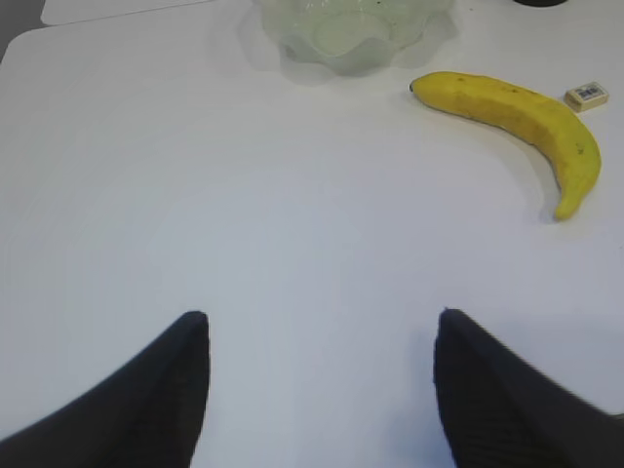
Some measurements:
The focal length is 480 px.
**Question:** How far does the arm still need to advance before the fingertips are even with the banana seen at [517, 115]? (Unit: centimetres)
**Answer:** About 33.3 centimetres, forward only.

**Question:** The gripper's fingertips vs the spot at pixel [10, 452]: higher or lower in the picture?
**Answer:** The gripper's fingertips are higher in the picture.

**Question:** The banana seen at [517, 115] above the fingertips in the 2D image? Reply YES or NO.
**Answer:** YES.

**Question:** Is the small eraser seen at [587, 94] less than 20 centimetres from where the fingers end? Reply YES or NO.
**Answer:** NO

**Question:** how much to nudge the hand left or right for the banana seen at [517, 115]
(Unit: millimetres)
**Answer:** Something like 177 millimetres to the right.

